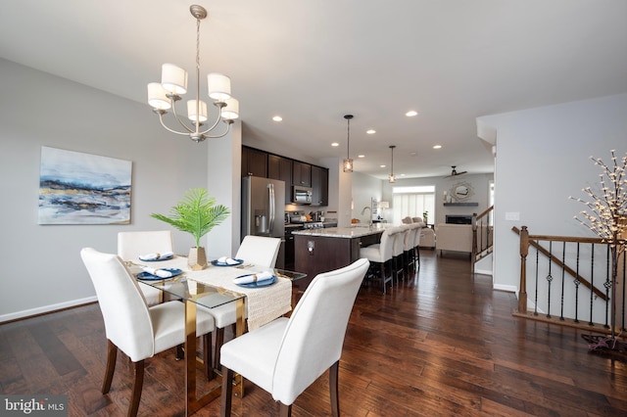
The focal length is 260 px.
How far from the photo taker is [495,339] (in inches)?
98.0

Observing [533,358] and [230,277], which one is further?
[533,358]

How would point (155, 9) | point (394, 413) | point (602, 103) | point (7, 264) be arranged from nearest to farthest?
point (394, 413), point (155, 9), point (7, 264), point (602, 103)

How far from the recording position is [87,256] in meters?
1.43

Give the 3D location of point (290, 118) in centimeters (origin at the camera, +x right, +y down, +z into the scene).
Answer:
(-37, -143, 417)

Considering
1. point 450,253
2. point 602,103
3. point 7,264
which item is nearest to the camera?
point 7,264

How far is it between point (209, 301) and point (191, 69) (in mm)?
2462

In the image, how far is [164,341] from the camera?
151cm

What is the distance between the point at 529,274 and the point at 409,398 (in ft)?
10.5

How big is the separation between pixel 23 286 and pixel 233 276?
9.06 ft

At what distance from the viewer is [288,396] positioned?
44.6 inches

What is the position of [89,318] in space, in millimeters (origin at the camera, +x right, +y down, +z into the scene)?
(-2435, 1199, 2844)

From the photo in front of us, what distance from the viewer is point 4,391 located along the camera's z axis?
1.70m

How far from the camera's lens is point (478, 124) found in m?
4.21

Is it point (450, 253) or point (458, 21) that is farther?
point (450, 253)

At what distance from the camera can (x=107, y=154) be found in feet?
11.0

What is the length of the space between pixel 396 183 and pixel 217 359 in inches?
426

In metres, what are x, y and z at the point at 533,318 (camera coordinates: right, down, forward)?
(2.48, 1.24, 2.95)

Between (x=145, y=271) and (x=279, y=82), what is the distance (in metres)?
2.35

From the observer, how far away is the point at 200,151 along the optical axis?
14.3ft

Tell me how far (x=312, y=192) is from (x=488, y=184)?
23.3ft

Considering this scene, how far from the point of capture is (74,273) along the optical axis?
10.3 feet

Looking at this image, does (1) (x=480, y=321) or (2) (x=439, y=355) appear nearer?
(2) (x=439, y=355)
